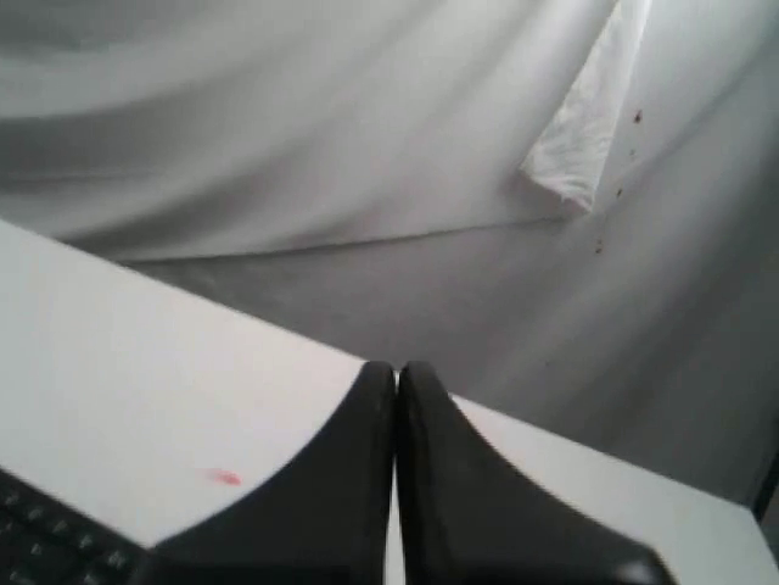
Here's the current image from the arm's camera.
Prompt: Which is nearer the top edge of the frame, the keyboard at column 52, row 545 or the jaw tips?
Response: The jaw tips

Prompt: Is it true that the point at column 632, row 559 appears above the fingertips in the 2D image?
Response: No

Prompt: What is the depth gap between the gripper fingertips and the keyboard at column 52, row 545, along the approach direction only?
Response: 6.1 inches

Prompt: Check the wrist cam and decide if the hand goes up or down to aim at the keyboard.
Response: Down

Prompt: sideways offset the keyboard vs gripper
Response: Left by 7.1 inches

